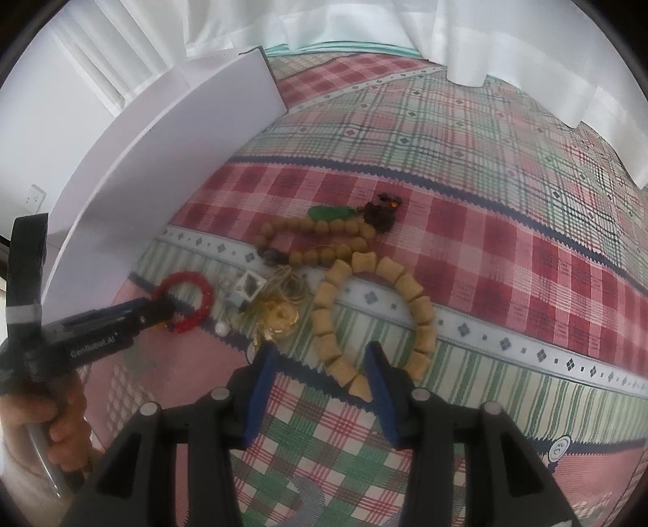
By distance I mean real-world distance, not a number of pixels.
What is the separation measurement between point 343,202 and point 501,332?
0.493ft

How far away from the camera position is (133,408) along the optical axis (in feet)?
0.58

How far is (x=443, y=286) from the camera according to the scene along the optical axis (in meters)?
0.15

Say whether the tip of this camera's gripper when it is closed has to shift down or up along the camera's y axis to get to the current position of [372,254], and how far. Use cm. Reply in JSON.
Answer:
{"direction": "up", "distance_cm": 5.3}

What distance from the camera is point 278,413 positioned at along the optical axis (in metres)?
0.15

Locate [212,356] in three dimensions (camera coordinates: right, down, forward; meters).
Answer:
(-0.084, 0.059, 0.175)

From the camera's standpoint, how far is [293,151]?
8.79 inches

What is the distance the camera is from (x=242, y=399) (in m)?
0.08

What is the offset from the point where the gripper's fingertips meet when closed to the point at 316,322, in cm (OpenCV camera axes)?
(-0.3, -1.0, 2.5)

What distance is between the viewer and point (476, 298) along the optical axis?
0.14m

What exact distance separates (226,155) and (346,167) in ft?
0.47

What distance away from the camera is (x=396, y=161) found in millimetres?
190

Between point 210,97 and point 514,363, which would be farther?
point 210,97

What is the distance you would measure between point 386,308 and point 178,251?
201 millimetres

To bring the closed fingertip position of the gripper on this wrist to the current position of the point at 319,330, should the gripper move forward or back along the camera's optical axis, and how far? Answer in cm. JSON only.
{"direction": "forward", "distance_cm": 2.2}

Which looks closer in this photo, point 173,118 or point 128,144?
point 173,118

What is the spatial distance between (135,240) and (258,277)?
6.88 inches

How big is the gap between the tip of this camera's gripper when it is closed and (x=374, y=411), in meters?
0.06

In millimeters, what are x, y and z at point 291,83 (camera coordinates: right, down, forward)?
(-42, -291, 282)

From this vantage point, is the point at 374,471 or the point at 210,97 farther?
the point at 210,97

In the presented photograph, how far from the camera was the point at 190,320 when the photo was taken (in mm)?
186

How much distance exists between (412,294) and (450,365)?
0.05 m

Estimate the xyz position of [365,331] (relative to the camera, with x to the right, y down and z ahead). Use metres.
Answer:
(0.029, 0.033, 0.155)

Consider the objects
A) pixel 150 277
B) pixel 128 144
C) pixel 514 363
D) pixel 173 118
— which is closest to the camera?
pixel 514 363

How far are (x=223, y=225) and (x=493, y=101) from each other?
348mm

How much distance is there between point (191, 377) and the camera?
6.84 inches

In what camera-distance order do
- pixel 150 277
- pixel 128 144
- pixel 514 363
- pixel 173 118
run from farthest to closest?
pixel 128 144 → pixel 150 277 → pixel 173 118 → pixel 514 363
